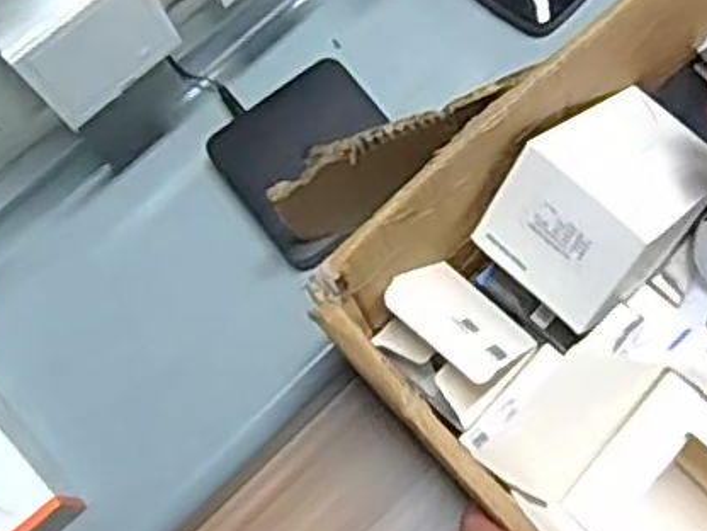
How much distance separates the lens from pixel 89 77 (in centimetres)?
60.2

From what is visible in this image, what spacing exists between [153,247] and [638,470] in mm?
388

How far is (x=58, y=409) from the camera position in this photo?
725 mm

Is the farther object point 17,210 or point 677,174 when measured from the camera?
point 17,210

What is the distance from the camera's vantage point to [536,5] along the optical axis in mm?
710

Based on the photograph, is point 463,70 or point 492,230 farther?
point 463,70

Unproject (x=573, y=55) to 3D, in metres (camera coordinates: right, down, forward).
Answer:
(0.120, -0.114, 0.517)

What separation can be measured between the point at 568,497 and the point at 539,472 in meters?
0.02

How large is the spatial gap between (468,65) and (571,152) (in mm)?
226

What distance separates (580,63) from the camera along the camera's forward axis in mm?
523

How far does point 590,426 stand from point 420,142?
199 millimetres

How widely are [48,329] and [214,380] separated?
12.5cm

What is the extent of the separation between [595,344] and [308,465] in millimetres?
246

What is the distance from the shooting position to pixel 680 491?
61.8 cm

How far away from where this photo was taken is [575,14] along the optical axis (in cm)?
71.8

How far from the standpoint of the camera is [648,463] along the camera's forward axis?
0.56 metres

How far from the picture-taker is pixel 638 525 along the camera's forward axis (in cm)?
56.5

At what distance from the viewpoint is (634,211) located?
535 millimetres

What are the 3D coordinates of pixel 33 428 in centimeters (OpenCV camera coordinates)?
(-21.9, 11.4, 71.5)

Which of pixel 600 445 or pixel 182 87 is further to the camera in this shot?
pixel 182 87

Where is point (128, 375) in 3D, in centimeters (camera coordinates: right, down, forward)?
(-16.2, 8.1, 74.6)
